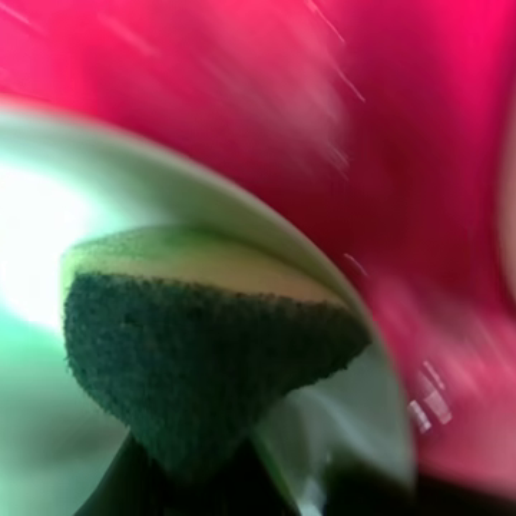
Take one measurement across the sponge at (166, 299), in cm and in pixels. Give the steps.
True span: about 3.7 cm
Opposite edges: (105, 238), (271, 404)
Apparent span = sqrt((271 - 105)^2 + (404 - 238)^2) = 235 px
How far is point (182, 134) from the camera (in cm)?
7.9
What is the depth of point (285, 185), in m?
0.092
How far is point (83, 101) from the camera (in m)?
0.068
